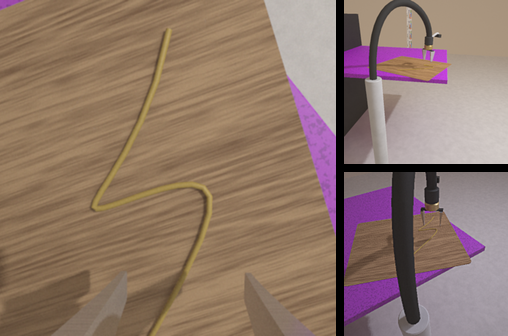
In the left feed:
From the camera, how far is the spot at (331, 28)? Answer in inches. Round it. 38 inches
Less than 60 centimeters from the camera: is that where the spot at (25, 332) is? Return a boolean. true
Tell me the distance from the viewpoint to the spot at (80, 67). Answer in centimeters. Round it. 21 centimeters
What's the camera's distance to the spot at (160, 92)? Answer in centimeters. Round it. 21 centimeters
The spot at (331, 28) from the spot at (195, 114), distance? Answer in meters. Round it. 1.06 meters
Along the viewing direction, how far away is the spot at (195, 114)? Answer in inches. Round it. 8 inches
